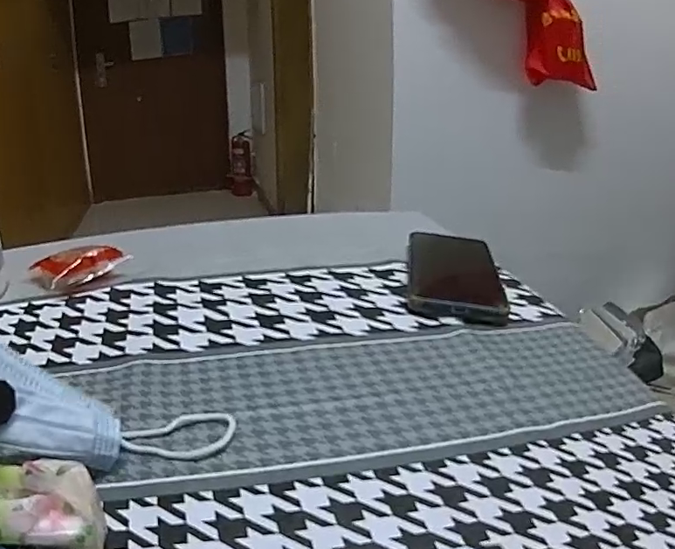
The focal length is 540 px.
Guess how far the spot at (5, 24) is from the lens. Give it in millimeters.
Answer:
The spot at (5, 24) sits about 1835 millimeters away.
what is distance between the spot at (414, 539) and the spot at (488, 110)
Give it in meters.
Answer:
About 1.381 meters.
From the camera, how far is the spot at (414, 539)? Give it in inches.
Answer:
The camera is 7.6 inches from the spot at (414, 539).
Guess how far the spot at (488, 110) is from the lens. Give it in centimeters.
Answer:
It's roughly 139.3 centimeters from the lens.
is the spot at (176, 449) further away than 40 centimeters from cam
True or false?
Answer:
false
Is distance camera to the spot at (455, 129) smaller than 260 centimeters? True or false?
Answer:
true
